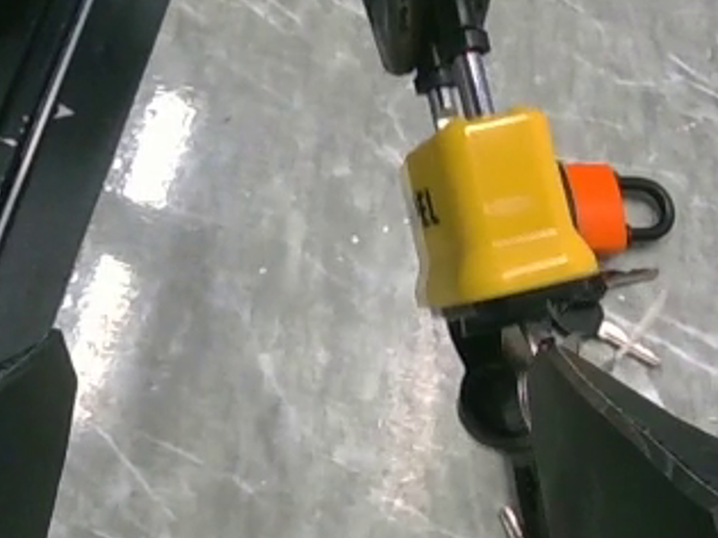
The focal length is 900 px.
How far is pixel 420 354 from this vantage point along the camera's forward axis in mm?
399

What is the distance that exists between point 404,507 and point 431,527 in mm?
14

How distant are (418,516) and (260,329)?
0.341 feet

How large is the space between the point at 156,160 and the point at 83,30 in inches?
3.20

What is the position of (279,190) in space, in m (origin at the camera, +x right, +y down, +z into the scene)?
(-0.037, -0.036, 0.414)

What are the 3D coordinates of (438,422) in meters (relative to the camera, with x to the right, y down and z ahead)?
(0.034, 0.066, 0.391)

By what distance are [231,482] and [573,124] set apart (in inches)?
9.27

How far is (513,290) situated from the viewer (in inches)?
6.45

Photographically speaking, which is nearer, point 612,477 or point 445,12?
point 612,477

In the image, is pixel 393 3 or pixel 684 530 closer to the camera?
pixel 684 530

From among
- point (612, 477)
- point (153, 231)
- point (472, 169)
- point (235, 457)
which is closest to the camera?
point (612, 477)

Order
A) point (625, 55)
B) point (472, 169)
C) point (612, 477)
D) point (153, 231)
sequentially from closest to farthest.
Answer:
point (612, 477) < point (472, 169) < point (153, 231) < point (625, 55)

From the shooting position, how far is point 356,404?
389mm

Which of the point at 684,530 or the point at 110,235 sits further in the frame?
the point at 110,235

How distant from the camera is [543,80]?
448 mm

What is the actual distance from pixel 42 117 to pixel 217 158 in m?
0.09

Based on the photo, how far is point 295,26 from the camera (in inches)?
17.36

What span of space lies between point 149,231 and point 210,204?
1.20 inches

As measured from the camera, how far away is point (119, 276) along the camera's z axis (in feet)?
1.29

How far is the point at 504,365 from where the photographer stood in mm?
184

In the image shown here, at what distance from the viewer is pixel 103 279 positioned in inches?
15.43

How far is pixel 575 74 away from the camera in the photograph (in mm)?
451

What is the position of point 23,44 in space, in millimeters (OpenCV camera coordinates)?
(-157, -105, 412)
